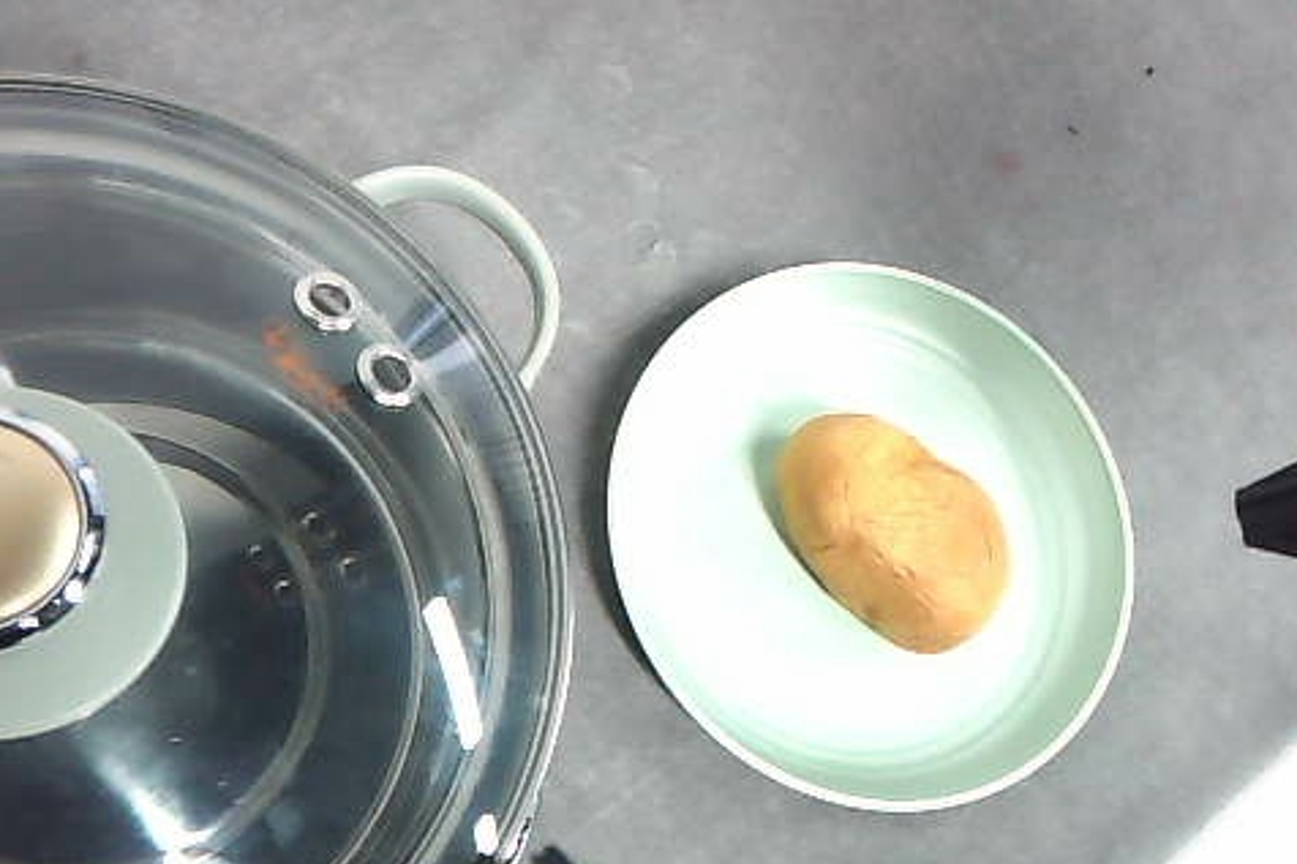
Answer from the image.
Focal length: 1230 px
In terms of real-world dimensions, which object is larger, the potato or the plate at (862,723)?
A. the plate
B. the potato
A. the plate
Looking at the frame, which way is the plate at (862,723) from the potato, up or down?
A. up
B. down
B. down
